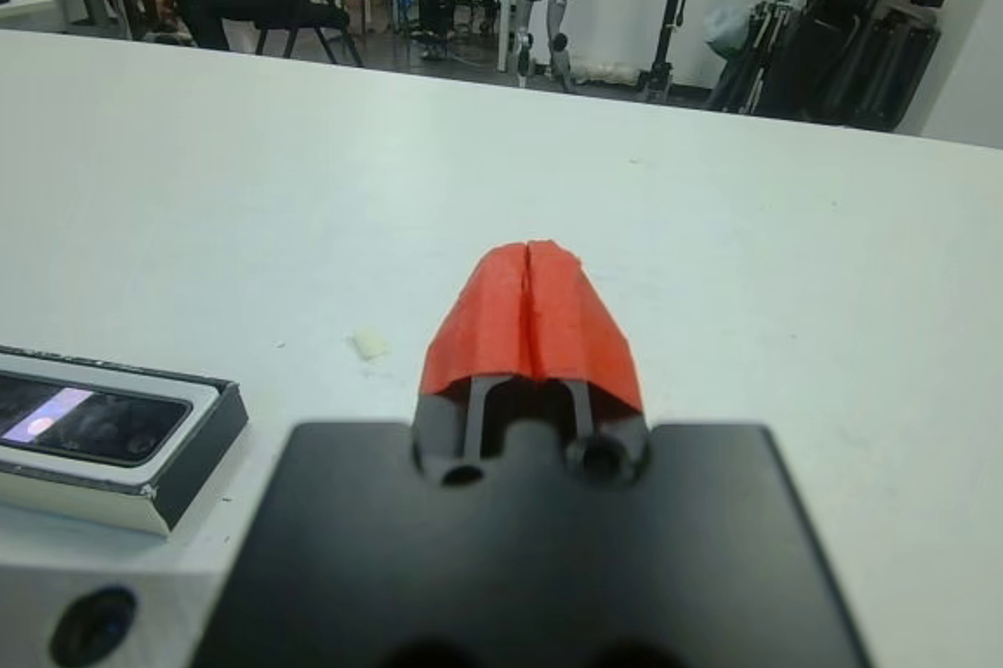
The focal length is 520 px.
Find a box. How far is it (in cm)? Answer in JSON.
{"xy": [54, 465], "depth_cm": 15.2}
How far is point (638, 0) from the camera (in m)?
2.799
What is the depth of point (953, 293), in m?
0.324
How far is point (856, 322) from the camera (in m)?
0.289
